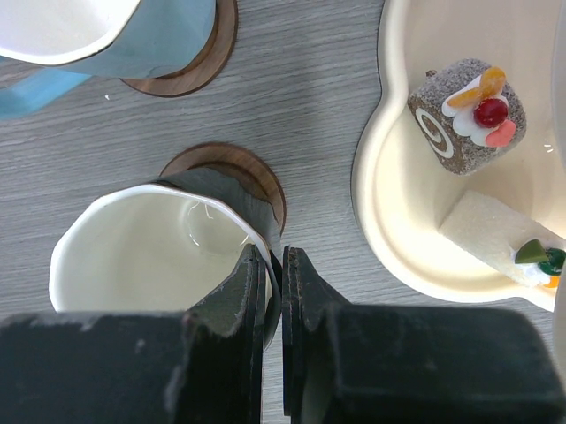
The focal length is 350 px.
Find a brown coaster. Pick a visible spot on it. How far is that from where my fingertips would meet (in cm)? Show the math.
Where the fingertips would meet: at (276, 256), depth ≈ 14.9 cm
Brown coaster: at (236, 162), depth ≈ 22.3 cm
Ahead = object depth - fingertip depth = 22.3 - 14.9 = 7.4 cm
Right of the fingertips ≈ -2.7 cm
Down from the fingertips ≈ -5.1 cm
Total distance = √(ahead² + right² + down²) = √(7.4² + (-2.7)² + (-5.1)²) = 9.4 cm
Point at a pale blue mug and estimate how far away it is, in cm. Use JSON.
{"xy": [140, 50], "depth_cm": 12.4}
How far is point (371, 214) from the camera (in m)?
0.220
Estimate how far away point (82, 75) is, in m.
0.166
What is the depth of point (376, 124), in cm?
20.7
